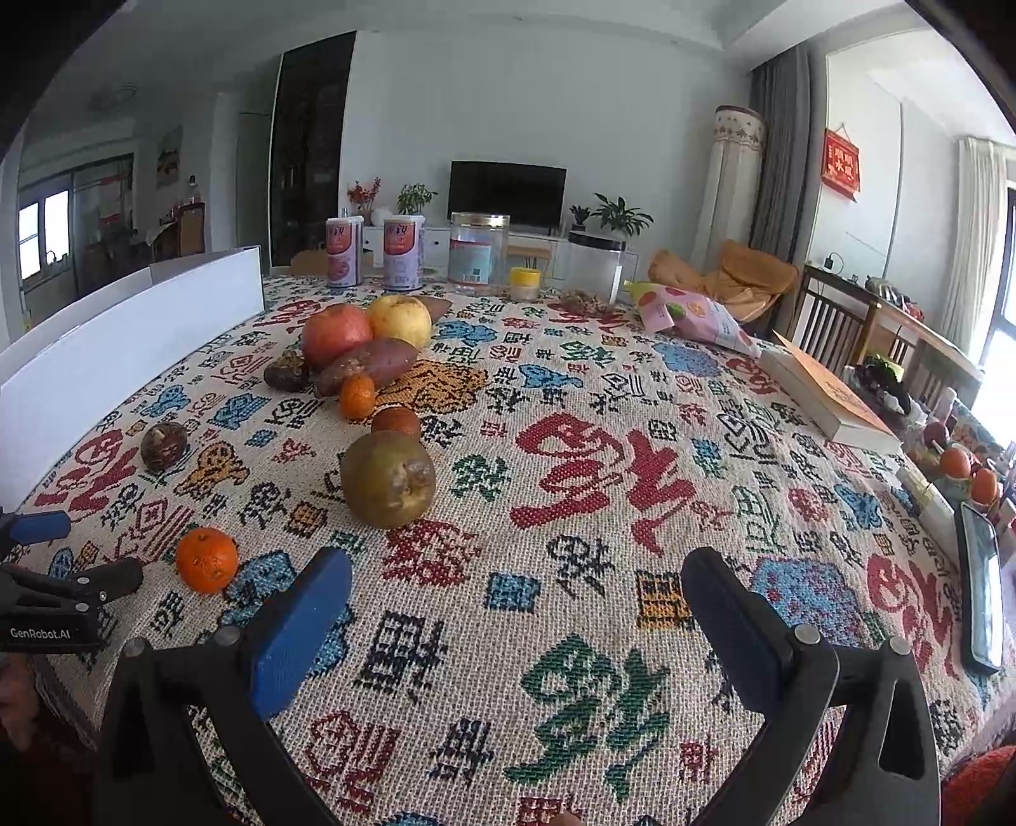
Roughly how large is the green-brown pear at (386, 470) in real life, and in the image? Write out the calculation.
Physical size ≈ 4.7 cm
Opposite edges: (383, 430), (392, 529)
Size in the image = √((392 − 383)² + (529 − 430)²) = 99 px
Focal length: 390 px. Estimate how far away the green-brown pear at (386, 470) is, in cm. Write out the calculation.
Depth = focal length × physical size / size in the image = 390 × 4.7 / 99 = 18.5 cm
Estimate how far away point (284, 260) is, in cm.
284.7
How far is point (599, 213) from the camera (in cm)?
246.9
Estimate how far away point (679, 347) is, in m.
0.48
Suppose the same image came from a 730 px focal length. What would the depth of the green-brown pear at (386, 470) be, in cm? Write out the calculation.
Depth = focal length × physical size / size in the image = 730 × 4.7 / 99 = 34.7 cm
